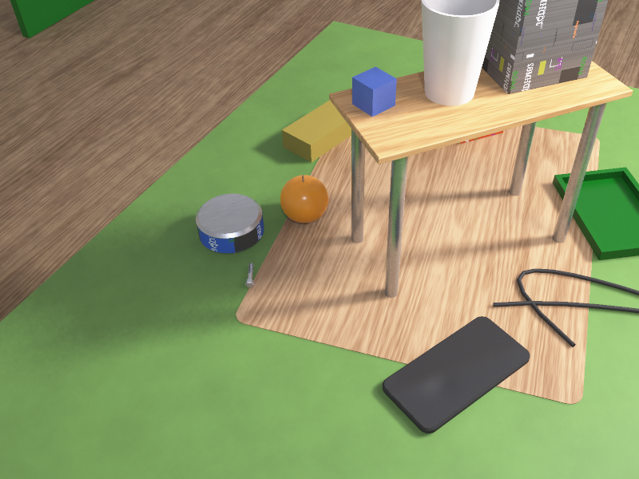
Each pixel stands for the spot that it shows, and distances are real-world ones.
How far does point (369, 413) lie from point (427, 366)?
8.3 cm

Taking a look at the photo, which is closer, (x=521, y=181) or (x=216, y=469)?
(x=216, y=469)

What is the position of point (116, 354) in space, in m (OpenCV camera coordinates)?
(-0.226, 0.127, 0.761)

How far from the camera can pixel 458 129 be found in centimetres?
67.7

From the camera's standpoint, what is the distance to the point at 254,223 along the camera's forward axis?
859mm

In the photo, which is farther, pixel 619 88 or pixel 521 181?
pixel 521 181

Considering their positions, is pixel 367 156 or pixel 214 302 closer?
pixel 214 302

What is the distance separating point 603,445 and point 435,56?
16.24 inches

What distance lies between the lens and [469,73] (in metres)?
0.680

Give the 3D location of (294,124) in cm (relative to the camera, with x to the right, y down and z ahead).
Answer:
(-3.7, -17.0, 101.6)

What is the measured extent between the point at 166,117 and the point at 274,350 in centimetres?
206.5

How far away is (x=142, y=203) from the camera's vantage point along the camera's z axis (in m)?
0.947

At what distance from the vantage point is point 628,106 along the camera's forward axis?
42.57 inches

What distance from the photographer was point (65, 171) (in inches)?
95.81

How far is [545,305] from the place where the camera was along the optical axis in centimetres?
78.9

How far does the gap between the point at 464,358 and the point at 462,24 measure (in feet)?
1.119

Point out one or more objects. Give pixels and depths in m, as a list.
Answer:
- phone (454, 374): 0.718 m
- block (316, 132): 0.999 m
- can (230, 223): 0.859 m
- tray (607, 211): 0.900 m

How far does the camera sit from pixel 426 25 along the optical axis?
661mm
